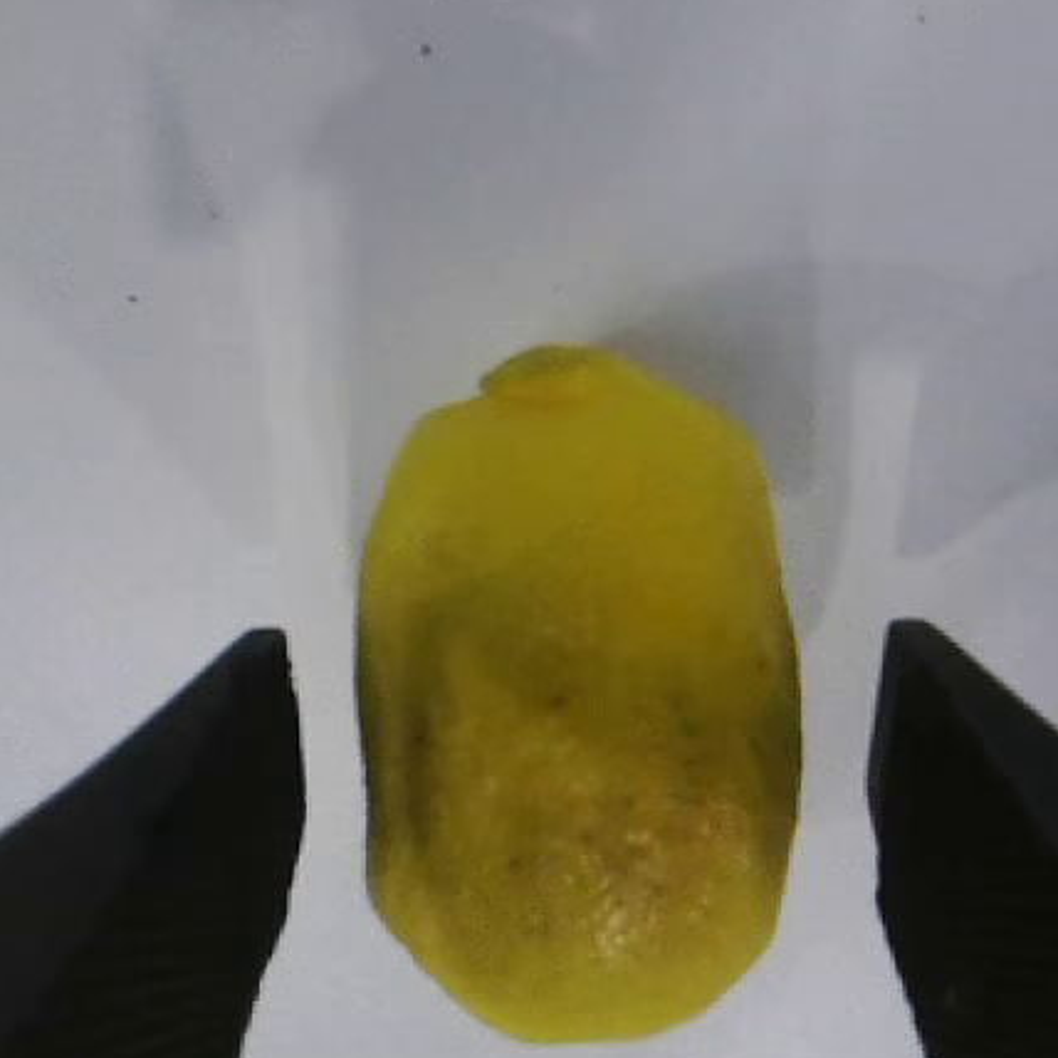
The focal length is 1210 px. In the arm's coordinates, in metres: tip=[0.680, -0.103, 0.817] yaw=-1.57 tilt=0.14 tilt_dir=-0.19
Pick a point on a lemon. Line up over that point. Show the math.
Lemon: pixel (577, 757)
Where the gripper would land: (582, 709)
Offset right in the image ≈ -0.002 m
Offset up in the image ≈ 0.007 m, after correcting for the viewing angle (in raw pixels, the point is below the landing spot)
Image right, in the arm's axes = (cos(yaw), sin(yaw)) = (cos(-1.57), sin(-1.57)) = (0.001, -1.000)
Image up, in the arm's axes = (-sin(yaw), cos(yaw)) = (1.000, 0.001)
Move = offset right × image right + offset up × image up = -0.002 × (0.001, -1.000) + 0.007 × (1.000, 0.001) = (0.007, 0.002) m
New position = tip + move = (0.680, -0.103) + (0.007, 0.002) = (0.687, -0.101) m
Distance to move = √(0.007² + 0.002²) = 0.007 m
Lined up already (within 0.02 m)? 0.007 < 0.02, so yes
